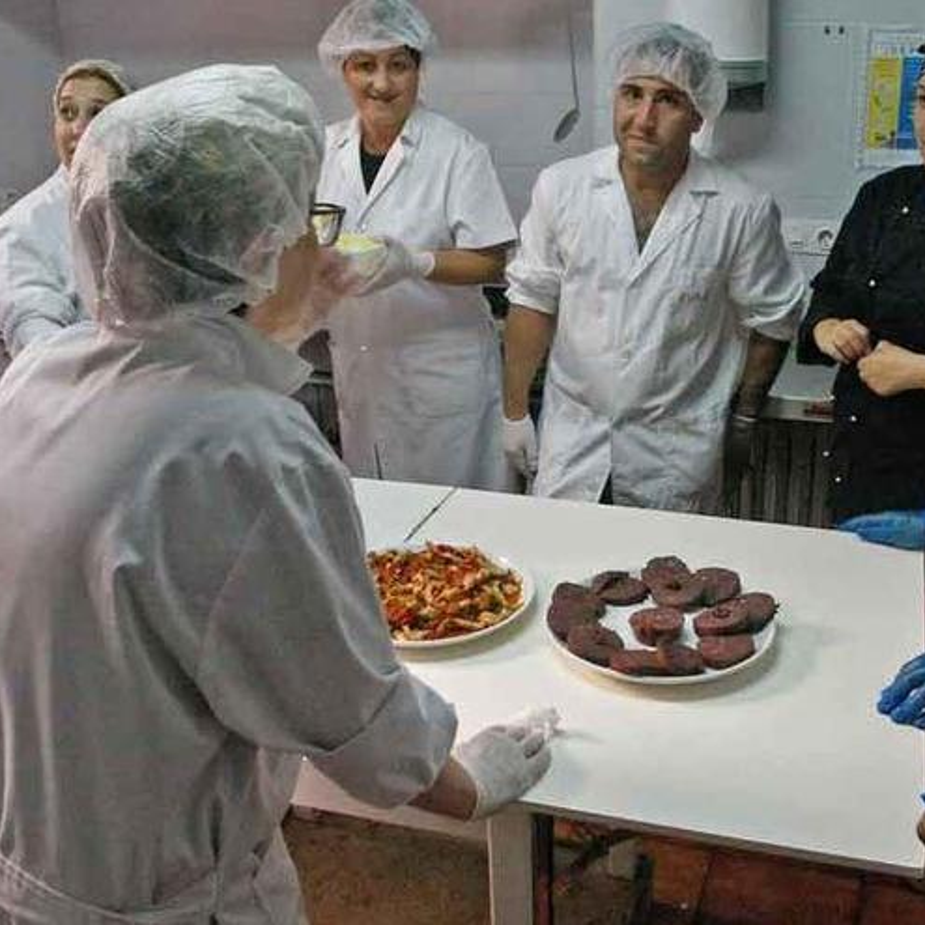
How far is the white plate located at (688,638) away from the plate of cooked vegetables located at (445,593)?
1.1 feet.
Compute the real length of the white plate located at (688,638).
1.0 feet.
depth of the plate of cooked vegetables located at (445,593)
6.6 feet.
